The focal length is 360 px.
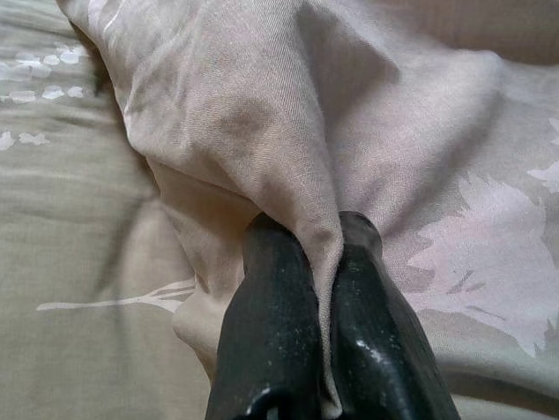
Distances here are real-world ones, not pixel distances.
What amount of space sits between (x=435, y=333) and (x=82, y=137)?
9.16 inches

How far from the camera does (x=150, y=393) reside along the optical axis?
0.187m

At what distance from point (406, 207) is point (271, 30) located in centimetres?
6.1

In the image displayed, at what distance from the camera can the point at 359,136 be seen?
10.9cm

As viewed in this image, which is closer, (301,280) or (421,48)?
(301,280)

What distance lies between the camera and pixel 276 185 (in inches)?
2.76

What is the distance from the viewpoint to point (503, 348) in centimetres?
8.6

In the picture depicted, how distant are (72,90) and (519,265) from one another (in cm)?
27.0

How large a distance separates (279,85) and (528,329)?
0.285 ft

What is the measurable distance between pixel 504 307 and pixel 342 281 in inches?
2.44

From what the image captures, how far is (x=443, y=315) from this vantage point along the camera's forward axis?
0.092m

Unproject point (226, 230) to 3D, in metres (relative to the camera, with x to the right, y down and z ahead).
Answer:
(-0.018, 0.007, 0.116)

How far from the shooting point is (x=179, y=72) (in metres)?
0.104

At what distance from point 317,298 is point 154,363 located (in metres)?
0.164

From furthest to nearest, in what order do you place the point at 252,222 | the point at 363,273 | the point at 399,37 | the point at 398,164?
the point at 399,37 > the point at 398,164 > the point at 252,222 > the point at 363,273

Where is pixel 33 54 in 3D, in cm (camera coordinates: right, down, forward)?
(-16.8, -10.6, 24.1)

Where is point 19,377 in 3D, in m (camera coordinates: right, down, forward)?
(-0.127, 0.082, 0.173)

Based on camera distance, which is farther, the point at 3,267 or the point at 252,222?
the point at 3,267

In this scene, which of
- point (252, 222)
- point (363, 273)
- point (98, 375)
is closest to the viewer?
point (363, 273)

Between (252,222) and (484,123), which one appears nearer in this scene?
(252,222)

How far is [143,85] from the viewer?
5.53 inches

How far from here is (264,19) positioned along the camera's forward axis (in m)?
0.078

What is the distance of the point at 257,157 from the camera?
0.073 metres
